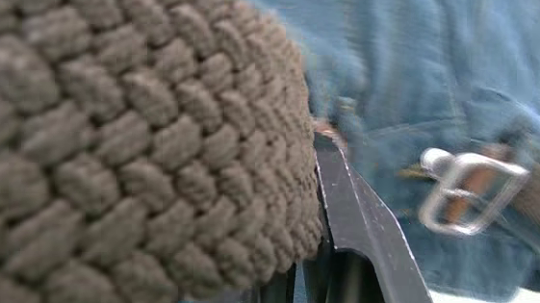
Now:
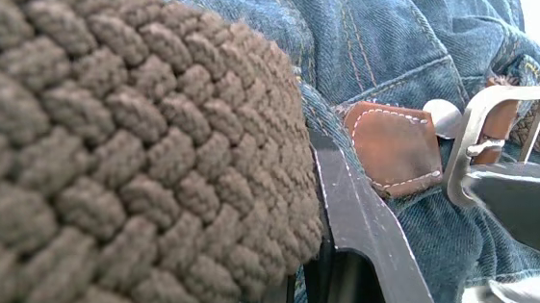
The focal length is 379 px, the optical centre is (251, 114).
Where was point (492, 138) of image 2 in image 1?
[462, 188]
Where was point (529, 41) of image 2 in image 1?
[527, 121]
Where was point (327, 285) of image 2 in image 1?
on the gripper
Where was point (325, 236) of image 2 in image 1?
on the gripper
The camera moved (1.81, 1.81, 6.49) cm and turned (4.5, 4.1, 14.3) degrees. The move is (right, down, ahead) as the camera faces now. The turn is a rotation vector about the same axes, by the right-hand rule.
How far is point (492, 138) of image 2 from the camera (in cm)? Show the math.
Same point in image 1: (462, 188)
Lens distortion: small
Corrected for the turn = (462, 188) rotated by (-4.5, -4.1, -14.3) degrees = (445, 165)
Disparity in x = 445 − 492 = -47 px
Pixels from centre = 445 − 251 = 194 px
Depth = (focal length × move right − pixels from centre × move ahead) / disparity = (379 × 1.81 − 194 × 6.49) / (-47) = (685.99 − 1259.06) / (-47) = -573.07 / (-47) = 12.2 cm
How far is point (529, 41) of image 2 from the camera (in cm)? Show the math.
Same point in image 1: (527, 121)
Lens distortion: too large to triangulate
Estimated depth ≈ 18.6 cm
